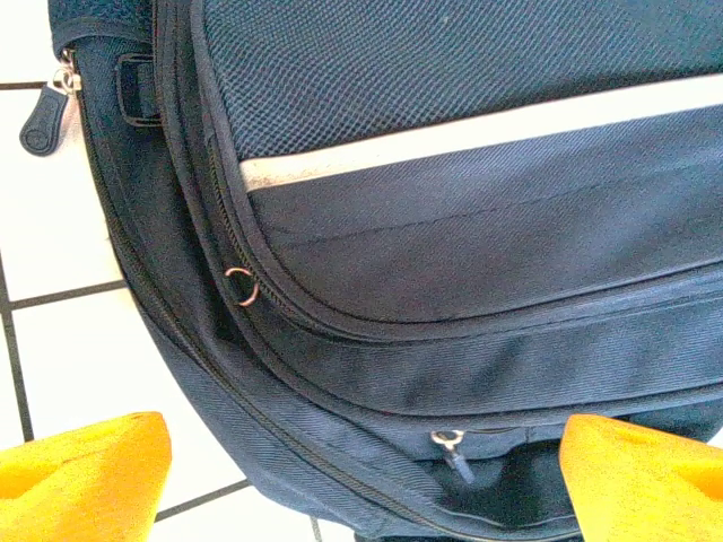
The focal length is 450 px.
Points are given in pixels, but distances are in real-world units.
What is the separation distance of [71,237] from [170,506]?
0.124 m

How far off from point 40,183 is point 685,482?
0.792 feet

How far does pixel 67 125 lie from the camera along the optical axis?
205mm

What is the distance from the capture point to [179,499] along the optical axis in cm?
18.8

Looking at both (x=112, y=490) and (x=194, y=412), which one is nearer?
(x=112, y=490)

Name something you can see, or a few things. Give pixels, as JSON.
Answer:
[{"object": "small metal ring", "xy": [241, 286]}]

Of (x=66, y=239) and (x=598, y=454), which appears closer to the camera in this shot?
(x=598, y=454)

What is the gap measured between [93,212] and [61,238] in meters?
0.017

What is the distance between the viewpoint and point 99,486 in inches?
2.76

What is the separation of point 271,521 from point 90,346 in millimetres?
110

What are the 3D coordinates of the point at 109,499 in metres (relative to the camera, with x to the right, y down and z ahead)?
(-0.041, 0.037, 0.073)

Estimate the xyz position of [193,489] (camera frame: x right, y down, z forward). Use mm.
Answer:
(-71, 93, 191)

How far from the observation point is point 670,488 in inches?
2.52

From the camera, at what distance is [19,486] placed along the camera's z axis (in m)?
0.072

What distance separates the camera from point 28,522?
0.057m

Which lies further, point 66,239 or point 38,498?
point 66,239

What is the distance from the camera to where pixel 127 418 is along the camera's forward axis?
86 millimetres

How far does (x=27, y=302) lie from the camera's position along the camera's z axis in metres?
0.186
